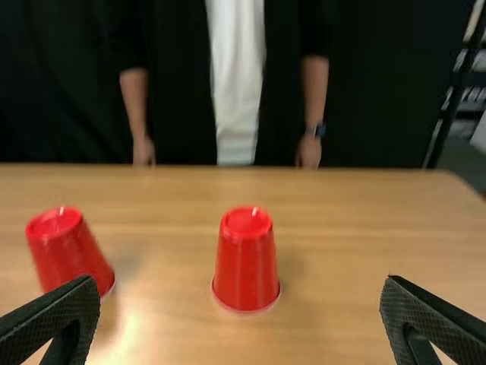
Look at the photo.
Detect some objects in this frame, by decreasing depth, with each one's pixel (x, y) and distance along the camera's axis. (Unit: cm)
- red plastic cup: [245, 278], 35.0 cm
- red plastic cup: [63, 247], 34.4 cm

